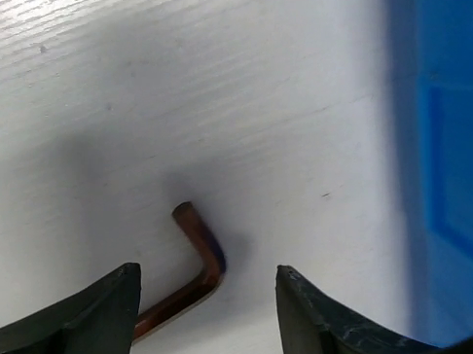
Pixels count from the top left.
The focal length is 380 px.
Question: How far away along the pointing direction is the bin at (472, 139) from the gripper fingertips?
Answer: 2.2 cm

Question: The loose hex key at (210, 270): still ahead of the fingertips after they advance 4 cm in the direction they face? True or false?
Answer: False

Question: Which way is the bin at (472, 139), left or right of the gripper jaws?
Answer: Right

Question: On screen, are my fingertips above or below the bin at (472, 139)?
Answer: Below

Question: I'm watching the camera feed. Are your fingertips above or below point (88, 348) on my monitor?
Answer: Above

